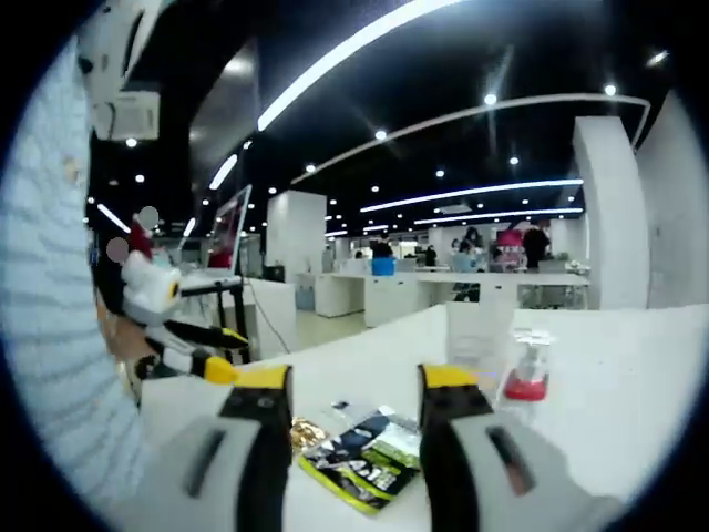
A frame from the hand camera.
the tall white tube at (476, 333) distance to camera: 0.15 meters
the tall white tube at (476, 333) to the red-collared bottle at (525, 375) dist: 0.05 meters
the point at (290, 139)–the point at (445, 90) distance: 2.32 meters
front-most of the point at (359, 73), the red-collared bottle at (525, 375): the red-collared bottle at (525, 375)
distance camera to the point at (445, 90): 1.84 meters
further back: the point at (339, 459) or the point at (290, 139): the point at (290, 139)
viewer distance to the point at (346, 308): 3.88 meters
